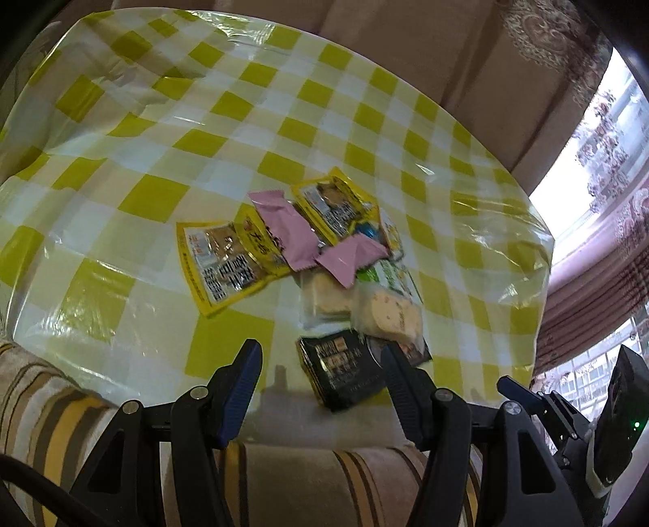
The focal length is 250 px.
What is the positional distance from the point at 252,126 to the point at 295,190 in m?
0.179

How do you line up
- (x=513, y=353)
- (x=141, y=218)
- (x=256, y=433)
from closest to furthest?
(x=256, y=433) → (x=141, y=218) → (x=513, y=353)

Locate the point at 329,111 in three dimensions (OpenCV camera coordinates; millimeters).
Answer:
(18, -299, 371)

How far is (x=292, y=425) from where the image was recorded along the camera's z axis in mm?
147

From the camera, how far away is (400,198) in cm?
37.4

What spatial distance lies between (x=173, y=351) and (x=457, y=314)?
1.048 ft

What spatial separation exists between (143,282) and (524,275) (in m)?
0.517

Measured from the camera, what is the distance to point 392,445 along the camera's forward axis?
0.167 m

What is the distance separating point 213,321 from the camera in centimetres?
16.0

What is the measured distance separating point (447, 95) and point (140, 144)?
599mm

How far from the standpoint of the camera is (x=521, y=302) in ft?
1.064

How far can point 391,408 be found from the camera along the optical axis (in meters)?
0.185

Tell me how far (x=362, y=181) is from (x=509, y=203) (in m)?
0.303

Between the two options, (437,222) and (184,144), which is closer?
(184,144)

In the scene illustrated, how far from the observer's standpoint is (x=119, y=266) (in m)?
0.142

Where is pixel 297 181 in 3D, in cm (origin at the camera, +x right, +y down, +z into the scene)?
(-2.7, -11.7, 28.2)

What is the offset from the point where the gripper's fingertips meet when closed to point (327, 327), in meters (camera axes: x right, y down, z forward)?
(0.006, 0.003, 0.063)

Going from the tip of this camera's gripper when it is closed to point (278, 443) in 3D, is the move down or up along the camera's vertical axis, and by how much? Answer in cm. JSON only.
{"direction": "down", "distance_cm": 7.3}

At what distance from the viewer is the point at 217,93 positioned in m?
0.291

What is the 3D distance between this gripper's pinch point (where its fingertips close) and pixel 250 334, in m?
0.062

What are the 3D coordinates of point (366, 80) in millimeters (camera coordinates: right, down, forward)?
(92, -397, 377)

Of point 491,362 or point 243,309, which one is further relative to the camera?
point 491,362

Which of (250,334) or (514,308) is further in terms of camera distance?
(514,308)

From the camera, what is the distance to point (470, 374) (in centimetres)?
25.0

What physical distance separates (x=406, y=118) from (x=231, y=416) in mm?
548

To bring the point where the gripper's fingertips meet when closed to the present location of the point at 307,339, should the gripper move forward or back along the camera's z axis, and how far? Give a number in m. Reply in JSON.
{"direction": "forward", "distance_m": 0.045}

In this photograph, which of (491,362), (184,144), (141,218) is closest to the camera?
(141,218)
